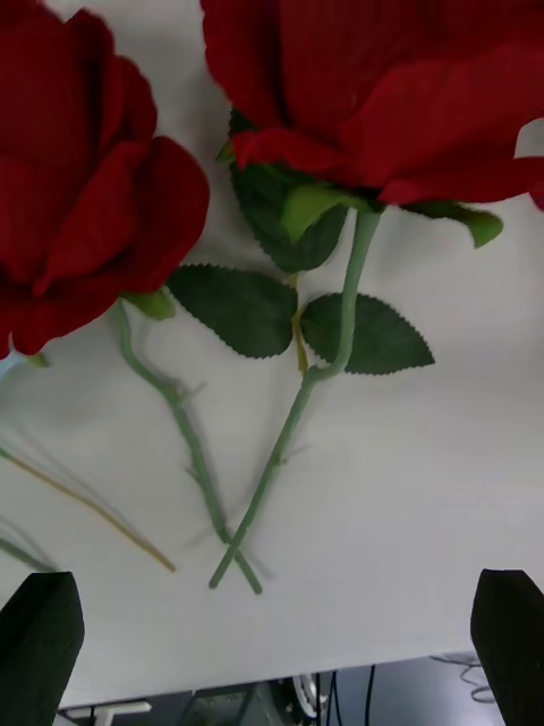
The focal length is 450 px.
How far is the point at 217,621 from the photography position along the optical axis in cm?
34.0

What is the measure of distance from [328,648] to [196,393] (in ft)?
0.888

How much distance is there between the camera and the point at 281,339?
0.179 m

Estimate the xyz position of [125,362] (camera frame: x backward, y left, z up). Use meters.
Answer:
(-0.201, 0.064, 0.001)

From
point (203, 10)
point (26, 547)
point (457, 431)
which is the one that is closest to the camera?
point (203, 10)

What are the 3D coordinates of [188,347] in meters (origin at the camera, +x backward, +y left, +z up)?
(-0.194, 0.034, 0.007)

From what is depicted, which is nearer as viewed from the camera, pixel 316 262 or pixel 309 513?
pixel 316 262

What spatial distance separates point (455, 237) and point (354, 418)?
9.1cm

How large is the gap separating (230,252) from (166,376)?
68mm

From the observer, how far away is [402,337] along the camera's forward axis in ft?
0.597

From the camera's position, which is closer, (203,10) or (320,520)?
(203,10)

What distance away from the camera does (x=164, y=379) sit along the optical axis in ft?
0.674

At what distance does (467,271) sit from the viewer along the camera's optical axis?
164 mm

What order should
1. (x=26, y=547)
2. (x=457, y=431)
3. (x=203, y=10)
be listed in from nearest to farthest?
(x=203, y=10)
(x=457, y=431)
(x=26, y=547)

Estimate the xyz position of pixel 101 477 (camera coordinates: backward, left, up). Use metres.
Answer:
(-0.250, 0.093, -0.063)

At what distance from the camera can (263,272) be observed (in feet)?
0.559

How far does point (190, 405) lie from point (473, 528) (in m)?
0.174

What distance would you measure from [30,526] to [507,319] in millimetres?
297

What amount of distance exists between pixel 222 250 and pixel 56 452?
0.152 m

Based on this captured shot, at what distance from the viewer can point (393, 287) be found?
170mm

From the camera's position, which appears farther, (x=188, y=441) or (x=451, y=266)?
(x=188, y=441)

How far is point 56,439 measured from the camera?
0.771ft

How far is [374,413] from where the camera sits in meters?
0.207
